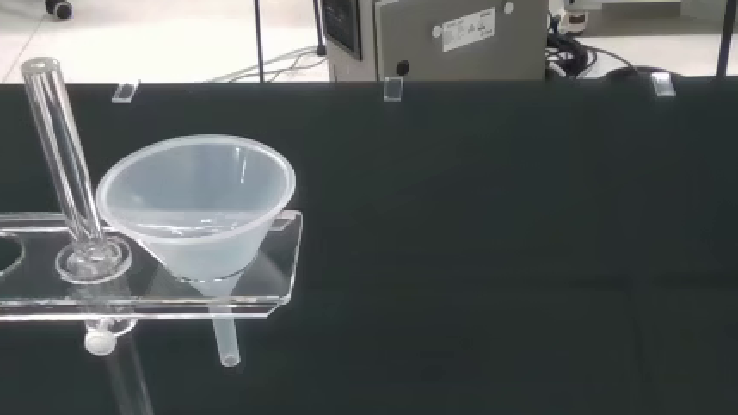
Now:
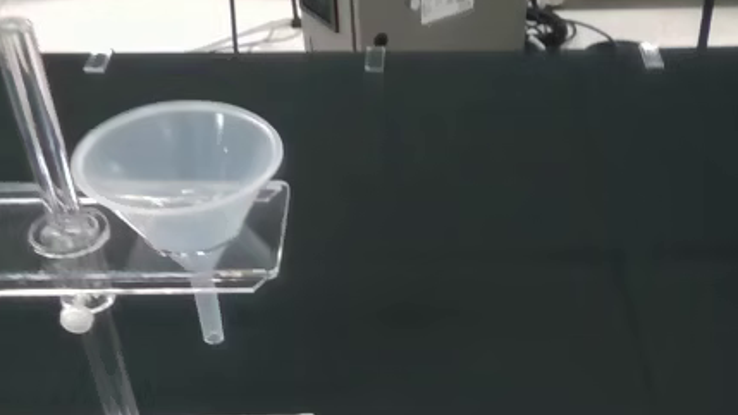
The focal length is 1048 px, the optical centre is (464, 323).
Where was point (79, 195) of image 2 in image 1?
[103, 224]
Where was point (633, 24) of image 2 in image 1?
[654, 51]
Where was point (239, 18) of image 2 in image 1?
[266, 46]
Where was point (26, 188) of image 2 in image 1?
[53, 217]
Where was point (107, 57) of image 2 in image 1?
[134, 88]
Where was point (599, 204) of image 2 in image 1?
[610, 230]
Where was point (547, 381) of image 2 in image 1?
[556, 404]
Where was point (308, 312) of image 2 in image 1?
[325, 335]
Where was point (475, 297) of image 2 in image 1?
[487, 321]
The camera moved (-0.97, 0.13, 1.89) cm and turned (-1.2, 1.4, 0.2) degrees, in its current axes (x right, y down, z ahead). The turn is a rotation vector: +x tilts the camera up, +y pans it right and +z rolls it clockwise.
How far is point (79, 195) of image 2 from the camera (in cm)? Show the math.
Match in image 1: (103, 224)
Lens distortion: small
Corrected for the turn = (103, 224) rotated by (1.2, -1.4, -0.2) degrees = (73, 202)
Parallax in y = 202 - 195 = 7 px, too small to triangulate
Estimated depth ≈ 49.1 cm
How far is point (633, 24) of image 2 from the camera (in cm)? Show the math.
Match in image 1: (654, 51)
Lens distortion: small
Corrected for the turn = (654, 51) rotated by (1.2, -1.4, -0.2) degrees = (628, 28)
Parallax in x = 628 - 633 = -5 px, too small to triangulate
Estimated depth ≈ 226.6 cm
